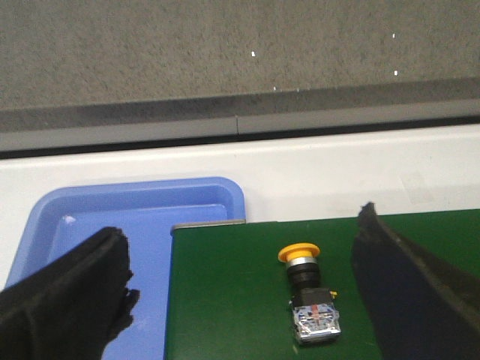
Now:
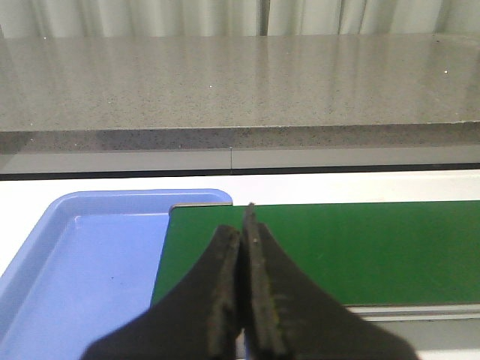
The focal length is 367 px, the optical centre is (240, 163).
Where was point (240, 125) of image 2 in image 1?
[247, 90]
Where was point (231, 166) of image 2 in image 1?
[237, 132]
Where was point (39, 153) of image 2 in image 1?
[5, 134]
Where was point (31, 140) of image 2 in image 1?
out of view
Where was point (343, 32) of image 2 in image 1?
out of view
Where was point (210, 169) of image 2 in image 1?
[213, 136]
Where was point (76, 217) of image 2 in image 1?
[66, 217]
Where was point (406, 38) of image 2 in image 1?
out of view
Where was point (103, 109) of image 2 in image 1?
[71, 68]
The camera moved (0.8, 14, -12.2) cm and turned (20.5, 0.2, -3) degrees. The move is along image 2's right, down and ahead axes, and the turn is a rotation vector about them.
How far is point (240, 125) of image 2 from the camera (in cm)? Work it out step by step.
In image 1: (247, 90)
Lens distortion: small
Without the rotation = (247, 90) rotated by (-20.5, -0.2, 3) degrees = (246, 223)
Shift in y = 223 - 125 = 98 px
Pixels from centre = 223 - 163 = 60 px
Depth = (focal length * move down - pixels from centre * move ahead) / shift = (367 * 14 - 60 * (-12.2)) / 98 = (5138 - (-732)) / 98 = 5870 / 98 = 59.9 cm
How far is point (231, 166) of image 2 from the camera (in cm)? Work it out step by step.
In image 1: (237, 132)
Lens distortion: small
Without the rotation = (237, 132) rotated by (-20.5, -0.2, 3) degrees = (234, 266)
Shift in y = 266 - 166 = 100 px
Pixels from centre = 266 - 163 = 103 px
Depth = (focal length * move down - pixels from centre * move ahead) / shift = (367 * 14 - 103 * (-12.2)) / 100 = (5138 - (-1256.6)) / 100 = 6394.6 / 100 = 63.9 cm
